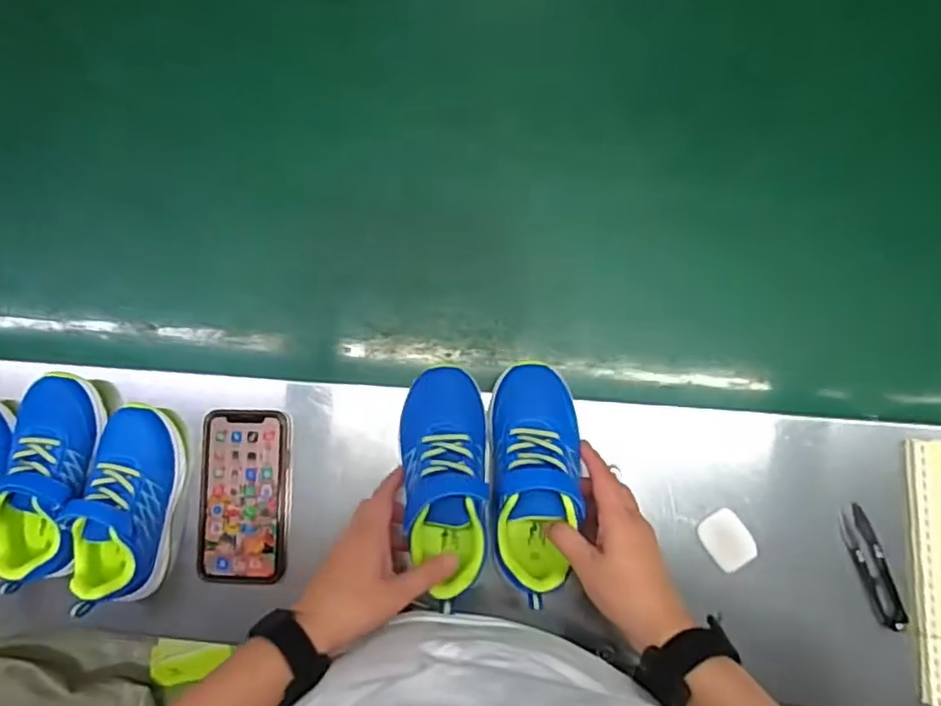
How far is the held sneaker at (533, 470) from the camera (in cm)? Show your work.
Edges: (530, 362), (538, 609)
True size parallel to the image plane ≈ 20.3 cm
Size in the image = sqrt((538 - 530)^2 + (609 - 362)^2) = 247 px
Focal length ≈ 620 px
Distance = focal length * true size / size in the image = 620 * 20.3 / 247 = 51.0 cm
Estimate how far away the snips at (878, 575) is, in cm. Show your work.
Edges: (846, 505), (899, 631)
True size parallel to the image plane ≈ 11.4 cm
Size in the image = sqrt((899 - 846)^2 + (631 - 505)^2) = 137 px
Distance = focal length * true size / size in the image = 620 * 11.4 / 137 = 51.6 cm
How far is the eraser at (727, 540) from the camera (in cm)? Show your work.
Edges: (708, 514), (746, 565)
True size parallel to the image plane ≈ 5.3 cm
Size in the image = sqrt((746 - 708)^2 + (565 - 514)^2) = 64 px
Distance = focal length * true size / size in the image = 620 * 5.3 / 64 = 51.3 cm
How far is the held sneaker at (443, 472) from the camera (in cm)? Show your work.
Edges: (441, 367), (447, 606)
True size parallel to the image plane ≈ 19.8 cm
Size in the image = sqrt((447 - 441)^2 + (606 - 367)^2) = 239 px
Distance = focal length * true size / size in the image = 620 * 19.8 / 239 = 51.4 cm
